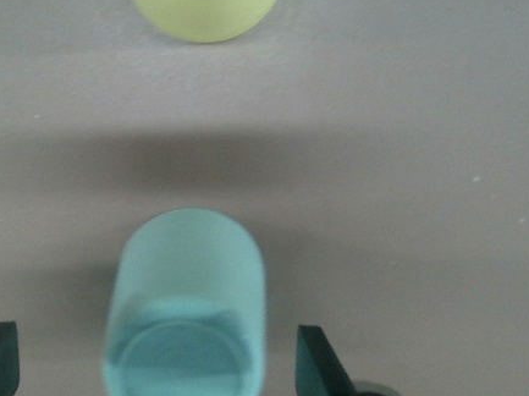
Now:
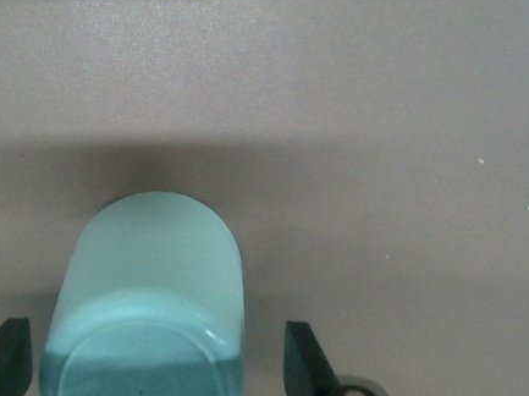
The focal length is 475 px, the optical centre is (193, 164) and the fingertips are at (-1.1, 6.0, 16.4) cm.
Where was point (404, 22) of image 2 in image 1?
[405, 59]
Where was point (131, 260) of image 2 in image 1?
[170, 269]
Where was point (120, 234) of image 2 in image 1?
[160, 244]
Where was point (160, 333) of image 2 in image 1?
[194, 332]
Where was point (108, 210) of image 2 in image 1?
[150, 224]
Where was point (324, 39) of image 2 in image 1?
[333, 76]
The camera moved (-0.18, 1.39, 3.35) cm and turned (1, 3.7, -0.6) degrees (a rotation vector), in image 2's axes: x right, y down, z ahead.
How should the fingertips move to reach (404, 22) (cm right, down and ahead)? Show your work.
Same point in image 1: (405, 59)
Lens distortion: small
With the camera's turn undone = (405, 59) rotated by (-1, -3.7, 0.6) degrees = (370, 72)
Disparity in y = 72 − 22 = 50 px
Pixels from centre = 72 − 164 = -92 px
Depth = (focal length × move down − pixels from centre × move ahead) / disparity = (475 × 1.39 − (-92) × 3.35) / 50 = (660.25 − (-308.2)) / 50 = 968.45 / 50 = 19.4 cm
Right of the camera = (x − centre x) × depth / focal length = (404 − 193) × 19.4 / 475 = 8.6 cm
Down from the camera = (y − centre y) × depth / focal length = (22 − 164) × 19.4 / 475 = -5.8 cm
From the fingertips = (right, down, depth) − fingertips = (8.6, -5.8, 19.4) − (-1.1, 6.0, 16.4) = (9.7, -11.8, 3.0) cm
If I closed now, would that point be between the fingertips? no
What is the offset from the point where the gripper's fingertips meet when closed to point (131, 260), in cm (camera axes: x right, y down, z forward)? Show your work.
Same point in image 1: (170, 269)
Lens distortion: small
With the camera's turn undone = (170, 269) rotated by (-1, -3.7, 0.6) degrees = (138, 278)
Disparity in y = 278 − 260 = 18 px
Pixels from centre = 278 − 164 = 114 px
Depth = (focal length × move down − pixels from centre × move ahead) / disparity = (475 × 1.39 − 114 × 3.35) / 18 = (660.25 − 381.9) / 18 = 278.35 / 18 = 15.5 cm
Right of the camera = (x − centre x) × depth / focal length = (131 − 193) × 15.5 / 475 = -2.0 cm
Down from the camera = (y − centre y) × depth / focal length = (260 − 164) × 15.5 / 475 = 3.1 cm
From the fingertips = (right, down, depth) − fingertips = (-2.0, 3.1, 15.5) − (-1.1, 6.0, 16.4) = (-0.9, -2.9, -0.9) cm
If I closed now, would that point be between the fingertips? no
